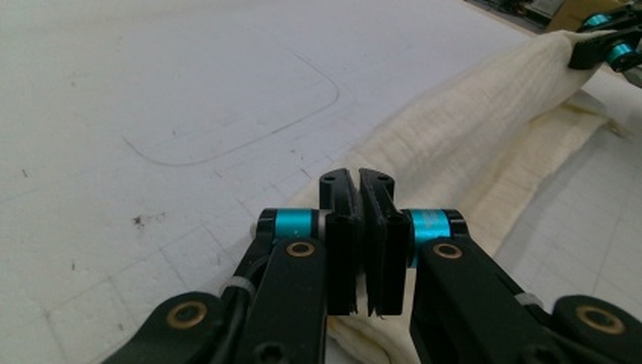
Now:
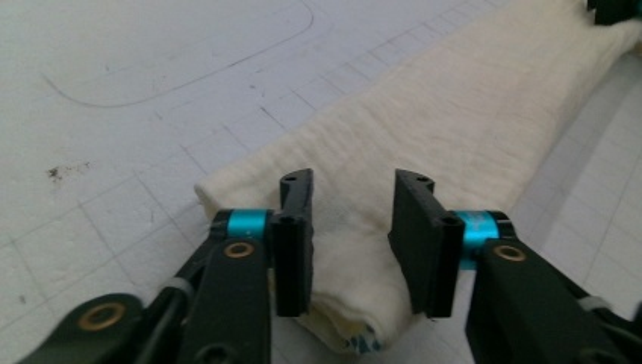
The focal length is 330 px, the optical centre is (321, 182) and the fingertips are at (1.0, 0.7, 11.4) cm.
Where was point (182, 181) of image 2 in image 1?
[241, 230]
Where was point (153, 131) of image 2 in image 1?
[215, 187]
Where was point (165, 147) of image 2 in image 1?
[225, 201]
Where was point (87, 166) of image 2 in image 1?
[163, 215]
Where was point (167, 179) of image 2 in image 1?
[228, 229]
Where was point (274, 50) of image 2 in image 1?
[309, 120]
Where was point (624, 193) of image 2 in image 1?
[609, 250]
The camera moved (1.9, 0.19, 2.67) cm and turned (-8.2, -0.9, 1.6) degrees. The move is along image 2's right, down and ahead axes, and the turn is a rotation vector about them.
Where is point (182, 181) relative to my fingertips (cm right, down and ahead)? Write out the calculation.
Match in image 1: (241, 230)
Lens distortion: small
Corrected for the turn = (241, 230) rotated by (8.2, 0.9, -1.6) degrees = (248, 184)
Disparity in x = 248 - 182 = 66 px
Pixels from centre = 248 - 321 = -73 px
Depth = (focal length * move right - pixels from centre * move ahead) / disparity = (330 * 1.9 - (-73) * 2.67) / 66 = (627 - (-194.91)) / 66 = 821.91 / 66 = 12.5 cm
Right of the camera = (x - centre x) * depth / focal length = (182 - 321) * 12.5 / 330 = -5.3 cm
Down from the camera = (y - centre y) * depth / focal length = (181 - 182) * 12.5 / 330 = 0.0 cm
Offset = (right, down, depth) - fingertips = (-5.3, 0.0, 12.5) - (1.0, 0.7, 11.4) = (-6.3, -0.7, 1.1) cm
Would closing now pinch that exact spot? no
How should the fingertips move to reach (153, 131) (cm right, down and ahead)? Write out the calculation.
Match in image 1: (215, 187)
Lens distortion: small
Corrected for the turn = (215, 187) rotated by (8.2, 0.9, -1.6) degrees = (219, 143)
Disparity in x = 219 - 153 = 66 px
Pixels from centre = 219 - 321 = -102 px
Depth = (focal length * move right - pixels from centre * move ahead) / disparity = (330 * 1.9 - (-102) * 2.67) / 66 = (627 - (-272.34)) / 66 = 899.34 / 66 = 13.6 cm
Right of the camera = (x - centre x) * depth / focal length = (153 - 321) * 13.6 / 330 = -6.9 cm
Down from the camera = (y - centre y) * depth / focal length = (131 - 182) * 13.6 / 330 = -2.1 cm
Offset = (right, down, depth) - fingertips = (-6.9, -2.1, 13.6) - (1.0, 0.7, 11.4) = (-7.9, -2.8, 2.2) cm
Would closing now pinch that exact spot? no
